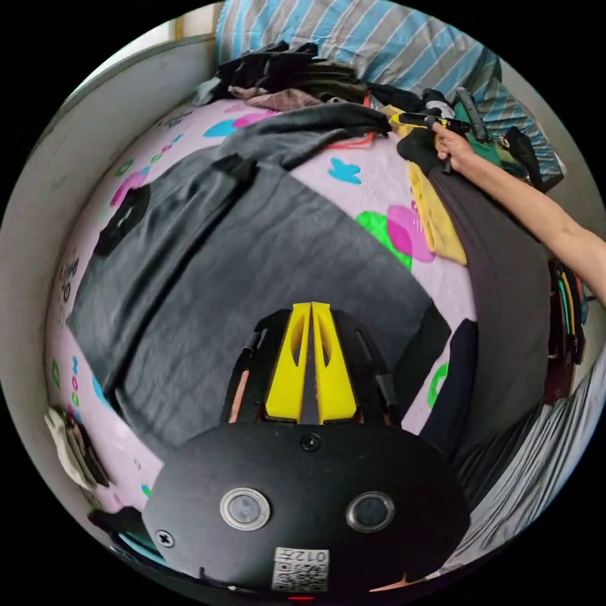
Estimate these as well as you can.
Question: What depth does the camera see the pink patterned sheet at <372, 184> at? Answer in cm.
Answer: 31 cm

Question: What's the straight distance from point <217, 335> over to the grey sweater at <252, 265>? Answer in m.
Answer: 0.11 m

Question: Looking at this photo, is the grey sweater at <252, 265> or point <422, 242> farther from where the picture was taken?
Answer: Point <422, 242>

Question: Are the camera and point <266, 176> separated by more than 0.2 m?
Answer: Yes

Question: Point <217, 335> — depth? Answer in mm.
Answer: 224 mm

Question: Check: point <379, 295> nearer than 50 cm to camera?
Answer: Yes

